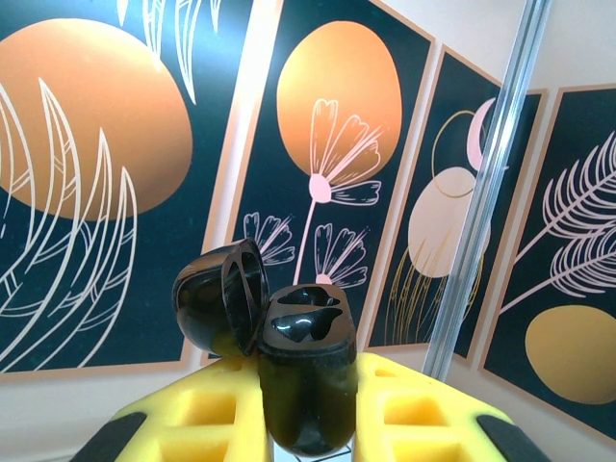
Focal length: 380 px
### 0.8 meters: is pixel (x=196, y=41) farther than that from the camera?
No.

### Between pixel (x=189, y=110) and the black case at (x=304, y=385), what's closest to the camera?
The black case at (x=304, y=385).

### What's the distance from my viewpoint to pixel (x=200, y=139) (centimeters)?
51.4 centimeters.

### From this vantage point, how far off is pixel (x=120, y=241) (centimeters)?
48.8 centimeters.

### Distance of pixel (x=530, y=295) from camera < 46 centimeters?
No.

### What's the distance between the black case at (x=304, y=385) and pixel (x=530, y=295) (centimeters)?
85.1 centimeters.

